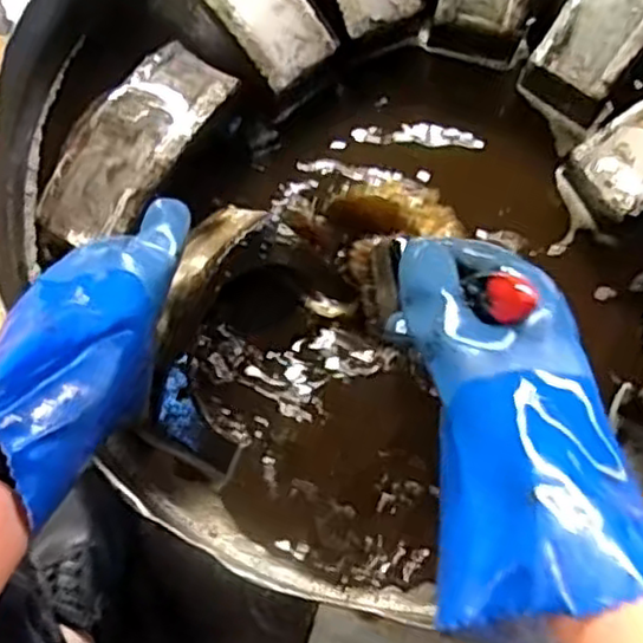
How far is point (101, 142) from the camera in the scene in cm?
51.7

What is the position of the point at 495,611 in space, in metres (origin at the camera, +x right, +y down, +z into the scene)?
(0.077, 0.130, 0.366)

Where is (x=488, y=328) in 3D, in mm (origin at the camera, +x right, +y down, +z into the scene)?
(85, 4, 423)

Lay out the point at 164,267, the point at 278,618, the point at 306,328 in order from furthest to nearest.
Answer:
the point at 278,618, the point at 306,328, the point at 164,267

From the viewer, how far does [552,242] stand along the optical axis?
580mm

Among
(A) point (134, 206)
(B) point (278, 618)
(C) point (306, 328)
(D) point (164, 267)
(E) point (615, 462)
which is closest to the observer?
(E) point (615, 462)

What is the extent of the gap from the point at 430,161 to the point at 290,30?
5.32 inches

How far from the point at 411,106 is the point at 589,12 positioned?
0.435ft

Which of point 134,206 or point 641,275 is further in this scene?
point 641,275

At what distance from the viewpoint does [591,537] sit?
0.353 metres

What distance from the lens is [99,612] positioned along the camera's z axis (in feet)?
2.385

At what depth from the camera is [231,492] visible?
533 millimetres

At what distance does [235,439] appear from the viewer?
534 mm

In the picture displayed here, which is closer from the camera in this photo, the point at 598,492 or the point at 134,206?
the point at 598,492

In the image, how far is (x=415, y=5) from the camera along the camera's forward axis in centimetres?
58.3

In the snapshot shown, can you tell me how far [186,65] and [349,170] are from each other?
0.136 m

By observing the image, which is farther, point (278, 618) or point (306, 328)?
point (278, 618)

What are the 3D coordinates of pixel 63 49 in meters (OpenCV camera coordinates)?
(-0.192, -0.202, 0.599)

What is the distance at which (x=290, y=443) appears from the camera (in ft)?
1.775

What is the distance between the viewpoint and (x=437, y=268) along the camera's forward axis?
456 millimetres

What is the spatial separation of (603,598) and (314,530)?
22.4cm

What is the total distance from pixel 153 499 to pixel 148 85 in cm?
27.4

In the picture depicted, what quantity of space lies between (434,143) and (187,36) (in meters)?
0.192
